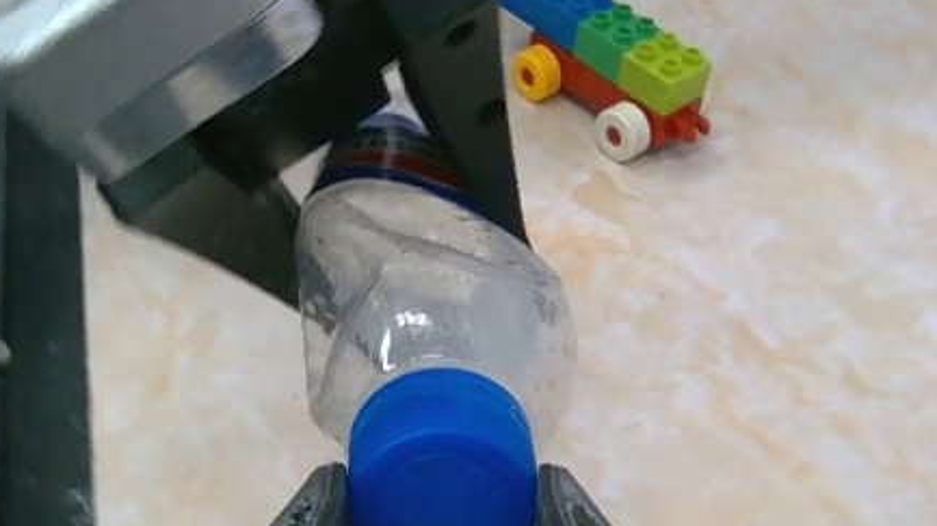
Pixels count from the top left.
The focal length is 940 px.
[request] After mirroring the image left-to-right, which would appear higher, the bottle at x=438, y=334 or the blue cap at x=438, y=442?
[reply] the bottle
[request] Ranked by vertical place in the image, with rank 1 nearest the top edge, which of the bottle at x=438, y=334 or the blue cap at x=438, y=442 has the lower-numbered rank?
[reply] the bottle
